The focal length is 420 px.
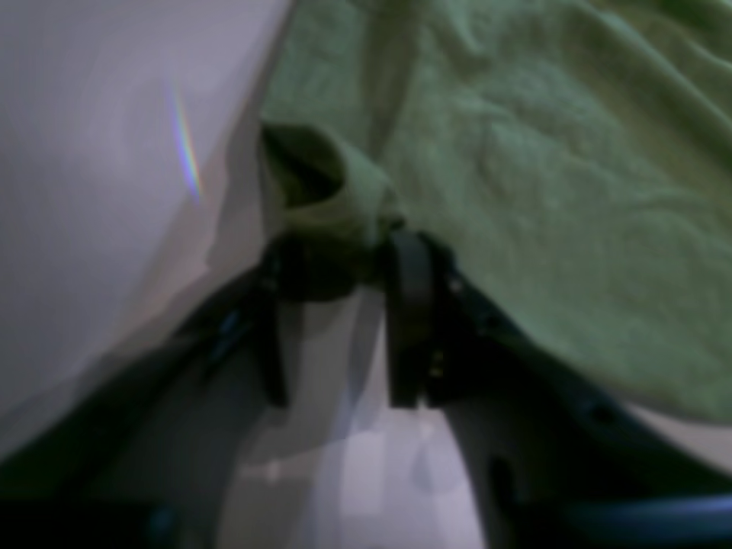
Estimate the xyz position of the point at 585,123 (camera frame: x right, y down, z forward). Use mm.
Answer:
(82, -56, 157)

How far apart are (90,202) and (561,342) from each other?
145 millimetres

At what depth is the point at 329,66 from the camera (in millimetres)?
127

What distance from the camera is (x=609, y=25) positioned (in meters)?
0.162

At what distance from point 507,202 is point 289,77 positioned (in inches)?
3.16

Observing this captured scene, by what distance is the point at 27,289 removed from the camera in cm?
9.4

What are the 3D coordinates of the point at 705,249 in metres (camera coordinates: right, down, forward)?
(0.134, -0.010, 0.167)

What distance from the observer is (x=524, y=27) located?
6.03 inches

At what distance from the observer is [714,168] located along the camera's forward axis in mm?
175

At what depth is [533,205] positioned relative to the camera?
144mm

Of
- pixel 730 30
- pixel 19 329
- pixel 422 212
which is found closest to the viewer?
pixel 19 329

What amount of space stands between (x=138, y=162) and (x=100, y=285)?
0.033 m

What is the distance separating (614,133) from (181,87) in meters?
0.154

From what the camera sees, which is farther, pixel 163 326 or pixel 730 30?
pixel 730 30

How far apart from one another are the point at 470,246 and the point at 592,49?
0.099 m

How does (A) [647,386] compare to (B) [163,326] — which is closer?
(B) [163,326]

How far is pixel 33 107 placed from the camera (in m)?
0.100

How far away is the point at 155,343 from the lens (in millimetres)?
102

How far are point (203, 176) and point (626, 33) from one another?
0.171 meters

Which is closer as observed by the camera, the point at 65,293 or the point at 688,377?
the point at 65,293

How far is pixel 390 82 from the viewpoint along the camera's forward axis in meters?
0.132

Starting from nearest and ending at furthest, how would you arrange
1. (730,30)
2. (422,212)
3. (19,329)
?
(19,329) → (422,212) → (730,30)

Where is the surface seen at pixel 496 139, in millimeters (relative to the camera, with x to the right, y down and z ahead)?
(44, -45, 141)
